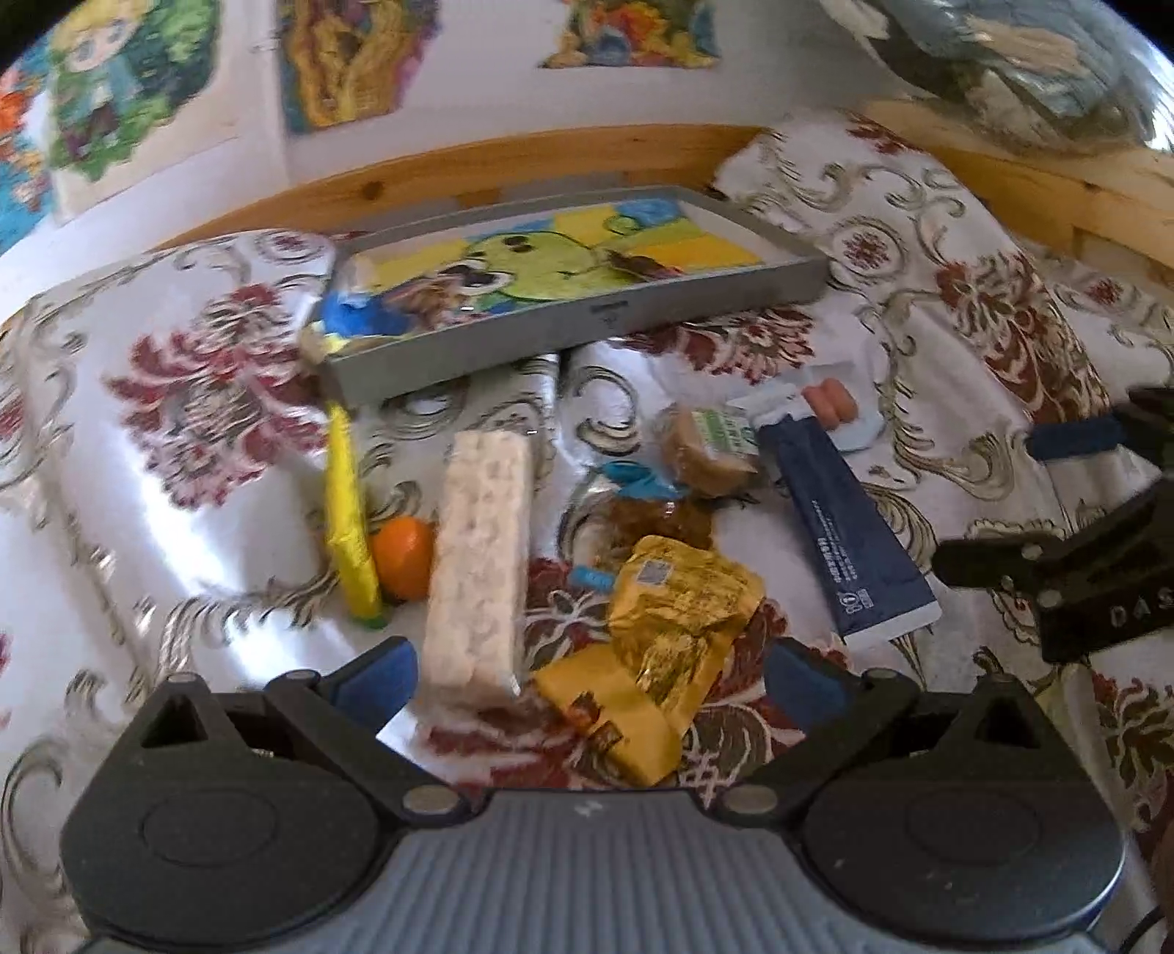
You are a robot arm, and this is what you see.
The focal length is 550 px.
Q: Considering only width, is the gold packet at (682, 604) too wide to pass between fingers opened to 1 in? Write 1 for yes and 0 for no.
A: 1
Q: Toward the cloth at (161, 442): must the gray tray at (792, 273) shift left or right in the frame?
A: left
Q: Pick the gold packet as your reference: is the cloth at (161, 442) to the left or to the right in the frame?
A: left
